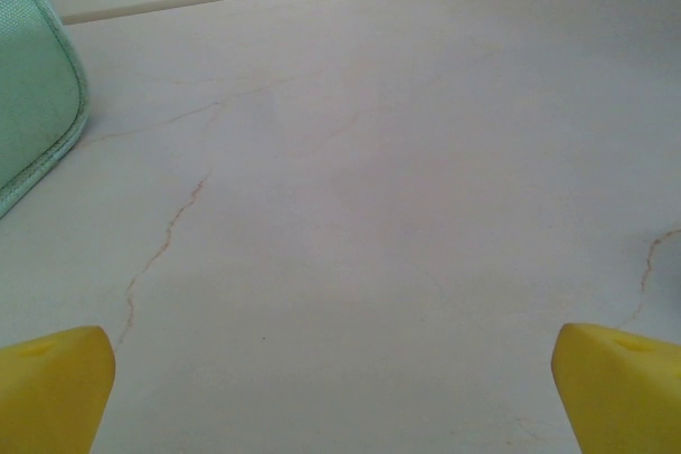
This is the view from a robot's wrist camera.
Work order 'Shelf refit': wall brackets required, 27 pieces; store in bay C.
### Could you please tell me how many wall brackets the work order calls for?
The work order calls for 27 pieces.

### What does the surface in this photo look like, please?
Pale, marble-like, with thin brownish veins

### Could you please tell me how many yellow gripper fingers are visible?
There are two yellow gripper fingers visible.

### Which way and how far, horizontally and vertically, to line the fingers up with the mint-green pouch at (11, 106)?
left: 6 inches and up: 0 inches

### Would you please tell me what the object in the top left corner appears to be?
It appears to be part of a mint-green fabric pouch or case with a trimmed edge.

